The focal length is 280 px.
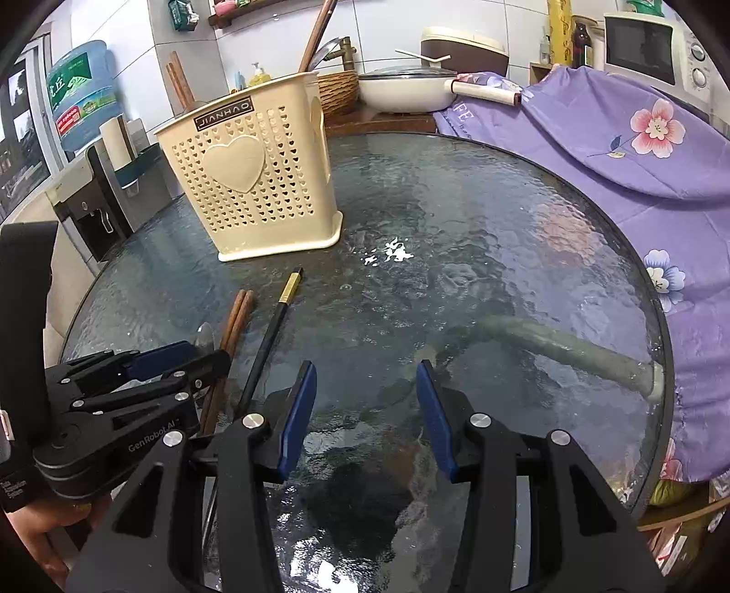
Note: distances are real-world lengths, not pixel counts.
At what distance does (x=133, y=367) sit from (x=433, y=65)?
889 mm

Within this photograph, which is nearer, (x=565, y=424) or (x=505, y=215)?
(x=565, y=424)

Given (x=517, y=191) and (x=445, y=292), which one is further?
(x=517, y=191)

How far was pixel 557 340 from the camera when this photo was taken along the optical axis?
157mm

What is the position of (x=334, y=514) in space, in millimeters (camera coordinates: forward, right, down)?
(108, -15, 111)

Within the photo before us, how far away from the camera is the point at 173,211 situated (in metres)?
0.425

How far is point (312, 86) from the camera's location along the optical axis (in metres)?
0.168

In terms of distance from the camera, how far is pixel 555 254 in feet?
0.700

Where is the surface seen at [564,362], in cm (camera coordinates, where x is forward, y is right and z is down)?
(14.5, 13.0, 4.4)

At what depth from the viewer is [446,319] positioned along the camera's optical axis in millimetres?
184

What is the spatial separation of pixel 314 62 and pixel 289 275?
18.9 cm

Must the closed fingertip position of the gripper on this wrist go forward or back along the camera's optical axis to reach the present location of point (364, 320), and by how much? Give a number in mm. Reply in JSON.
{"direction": "forward", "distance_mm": 64}

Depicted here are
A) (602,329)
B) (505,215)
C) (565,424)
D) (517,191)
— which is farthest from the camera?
(517,191)

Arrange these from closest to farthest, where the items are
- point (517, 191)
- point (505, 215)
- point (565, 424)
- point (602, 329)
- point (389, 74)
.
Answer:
point (565, 424) → point (602, 329) → point (505, 215) → point (517, 191) → point (389, 74)

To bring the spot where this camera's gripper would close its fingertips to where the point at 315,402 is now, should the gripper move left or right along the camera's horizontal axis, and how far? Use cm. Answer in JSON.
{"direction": "left", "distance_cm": 3.0}

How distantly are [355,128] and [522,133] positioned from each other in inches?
16.39

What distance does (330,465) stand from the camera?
128 mm

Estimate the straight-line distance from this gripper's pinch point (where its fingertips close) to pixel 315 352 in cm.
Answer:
6.1

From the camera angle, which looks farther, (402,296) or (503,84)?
(503,84)

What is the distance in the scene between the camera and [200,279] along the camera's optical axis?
25.6cm

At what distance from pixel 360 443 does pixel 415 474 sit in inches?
1.35

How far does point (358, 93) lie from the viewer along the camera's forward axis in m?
0.729

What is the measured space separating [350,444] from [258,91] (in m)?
0.233

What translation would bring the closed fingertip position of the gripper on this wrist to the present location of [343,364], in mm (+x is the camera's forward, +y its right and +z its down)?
(42, -15, 7)

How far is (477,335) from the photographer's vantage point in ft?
0.563

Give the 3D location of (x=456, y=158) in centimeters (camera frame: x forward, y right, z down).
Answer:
(38.5, 14.2, -21.3)

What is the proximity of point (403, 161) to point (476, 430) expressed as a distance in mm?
404
